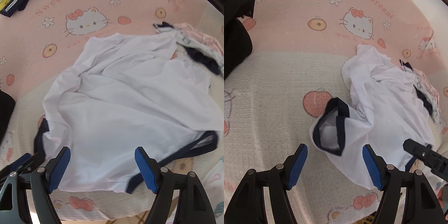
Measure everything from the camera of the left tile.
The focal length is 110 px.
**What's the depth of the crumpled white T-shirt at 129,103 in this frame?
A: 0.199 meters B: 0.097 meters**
A

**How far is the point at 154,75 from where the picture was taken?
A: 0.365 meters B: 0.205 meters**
B

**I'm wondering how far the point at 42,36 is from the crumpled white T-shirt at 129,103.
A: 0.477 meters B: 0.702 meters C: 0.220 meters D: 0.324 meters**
A

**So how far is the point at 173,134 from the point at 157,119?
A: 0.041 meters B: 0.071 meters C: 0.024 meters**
A

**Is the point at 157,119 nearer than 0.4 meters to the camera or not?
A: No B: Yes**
B

